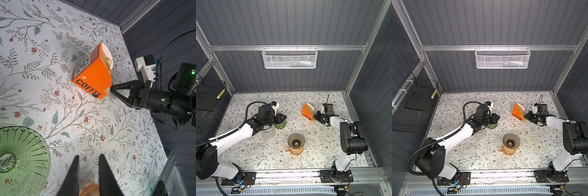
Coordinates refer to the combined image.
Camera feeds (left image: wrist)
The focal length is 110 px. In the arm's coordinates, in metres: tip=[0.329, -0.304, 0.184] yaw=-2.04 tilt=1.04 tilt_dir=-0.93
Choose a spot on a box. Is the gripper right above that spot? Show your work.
Box: at (93, 79)
Where the gripper would land: (51, 157)
Gap right in the image ≈ 0.097 m
Gap up in the image ≈ 0.168 m
Image right, in the arm's axes = (cos(yaw), sin(yaw)) = (cos(-2.04), sin(-2.04)) = (-0.452, -0.892)
Image up, in the arm's axes = (-sin(yaw), cos(yaw)) = (0.892, -0.452)
Move = gap right * image right + gap up * image up = 0.097 * (-0.452, -0.892) + 0.168 * (0.892, -0.452) = (0.106, -0.162) m
Target = tip + move = (0.329, -0.304) + (0.106, -0.162) = (0.435, -0.466) m
Distance to move = sqrt(0.106^2 + (-0.162)^2) = 0.194 m
Lined up (within 0.02 m)? 0.194 >= 0.02, so no
